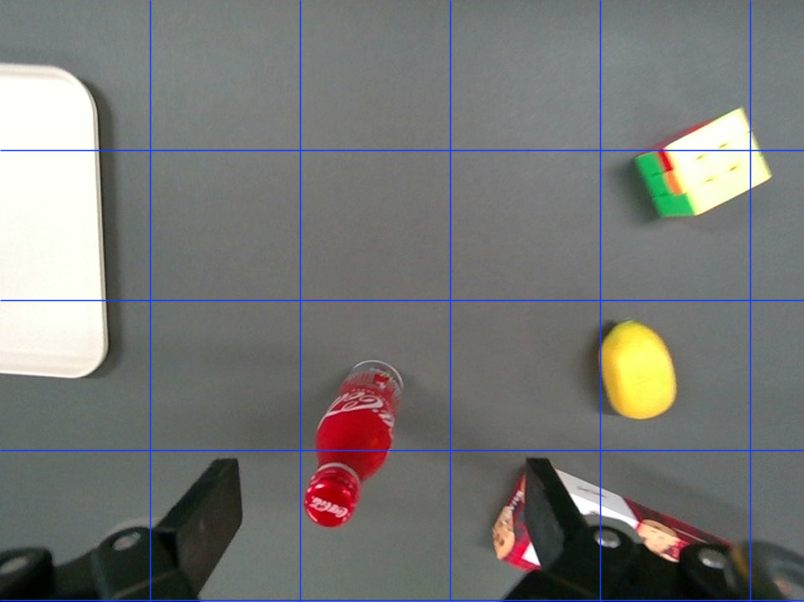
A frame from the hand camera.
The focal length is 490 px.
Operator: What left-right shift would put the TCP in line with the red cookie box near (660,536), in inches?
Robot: right 8.9
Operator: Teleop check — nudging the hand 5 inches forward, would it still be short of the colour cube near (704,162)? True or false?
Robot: True.
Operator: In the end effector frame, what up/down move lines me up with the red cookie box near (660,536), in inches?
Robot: down 7.1
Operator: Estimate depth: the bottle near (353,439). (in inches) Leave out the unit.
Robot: 12.1
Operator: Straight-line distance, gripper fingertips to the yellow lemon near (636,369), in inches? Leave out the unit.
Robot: 11.7
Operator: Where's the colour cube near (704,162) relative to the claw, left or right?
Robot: right
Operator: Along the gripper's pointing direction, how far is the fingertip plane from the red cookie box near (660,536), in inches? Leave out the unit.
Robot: 9.4
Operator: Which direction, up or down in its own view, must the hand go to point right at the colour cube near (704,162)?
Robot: up
